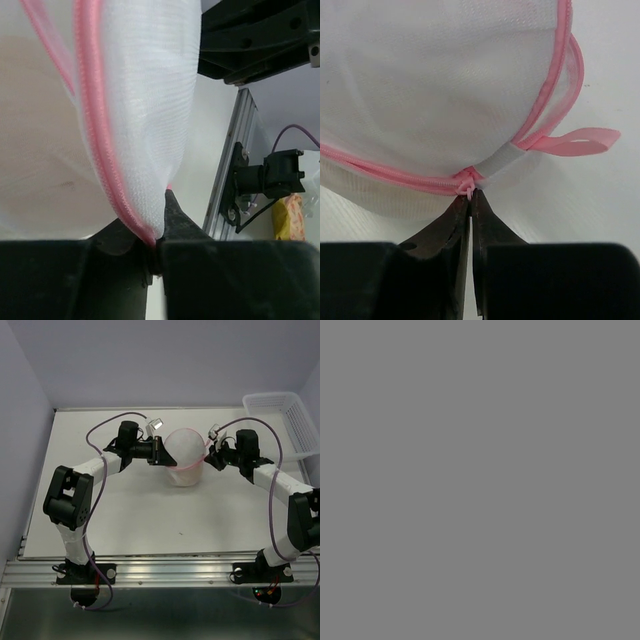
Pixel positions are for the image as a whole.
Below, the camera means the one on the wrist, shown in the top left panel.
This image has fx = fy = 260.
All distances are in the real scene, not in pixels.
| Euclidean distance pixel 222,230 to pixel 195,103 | 0.253 m |
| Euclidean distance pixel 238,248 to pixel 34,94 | 0.233 m |
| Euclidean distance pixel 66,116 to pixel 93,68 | 0.164 m |
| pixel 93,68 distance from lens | 0.070 m |
